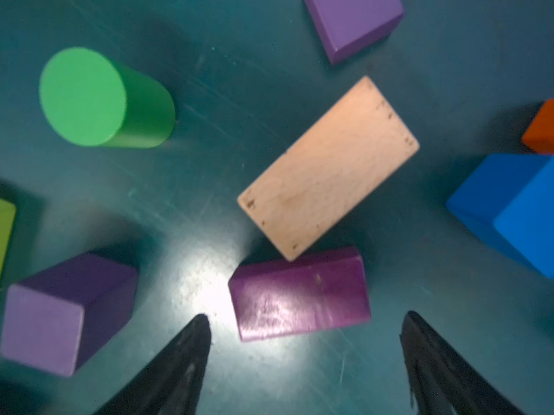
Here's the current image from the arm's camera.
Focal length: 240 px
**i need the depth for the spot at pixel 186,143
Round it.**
0.11 m

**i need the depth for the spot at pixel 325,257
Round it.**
0.10 m

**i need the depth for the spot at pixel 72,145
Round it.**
0.12 m

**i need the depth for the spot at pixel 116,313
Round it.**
0.12 m

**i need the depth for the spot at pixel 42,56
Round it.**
0.11 m

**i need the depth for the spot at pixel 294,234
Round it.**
0.08 m

